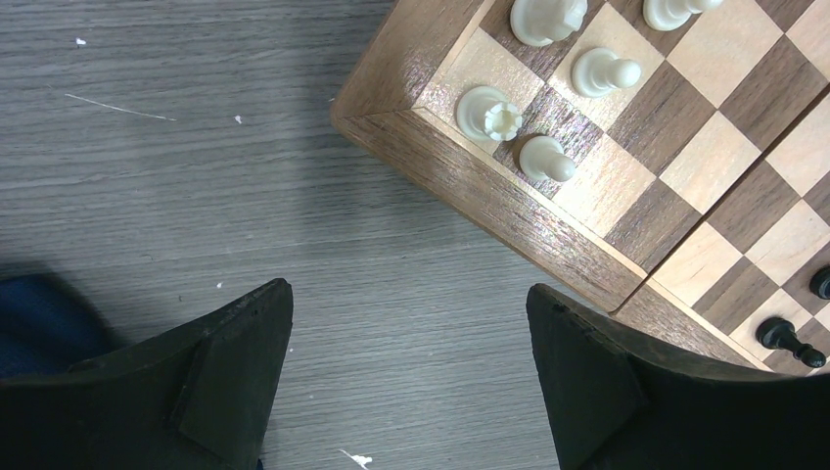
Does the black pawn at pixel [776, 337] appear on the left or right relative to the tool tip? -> Right, I think.
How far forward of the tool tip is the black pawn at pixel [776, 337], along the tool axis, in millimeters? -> 6mm in the pointing direction.
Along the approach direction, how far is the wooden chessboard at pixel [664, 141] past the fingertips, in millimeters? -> 45mm from the fingertips.
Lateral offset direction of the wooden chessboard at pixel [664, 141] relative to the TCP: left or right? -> For the wooden chessboard at pixel [664, 141], it's right.
